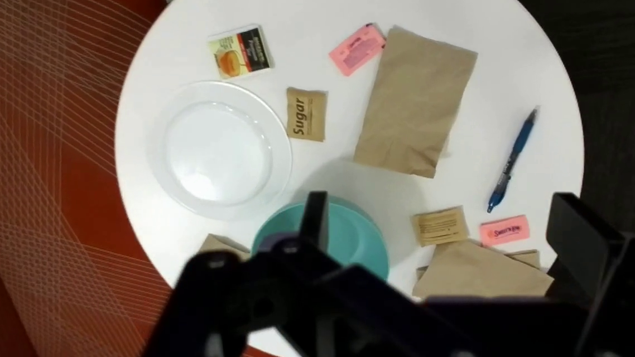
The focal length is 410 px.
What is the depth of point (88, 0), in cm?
73.2
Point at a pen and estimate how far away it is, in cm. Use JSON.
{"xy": [499, 192], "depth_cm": 51.6}
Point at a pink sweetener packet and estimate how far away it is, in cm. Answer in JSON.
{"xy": [363, 46], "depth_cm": 47.0}
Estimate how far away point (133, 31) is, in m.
0.753
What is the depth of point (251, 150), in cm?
51.6
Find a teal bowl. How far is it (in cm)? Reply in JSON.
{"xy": [355, 242], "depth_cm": 54.3}
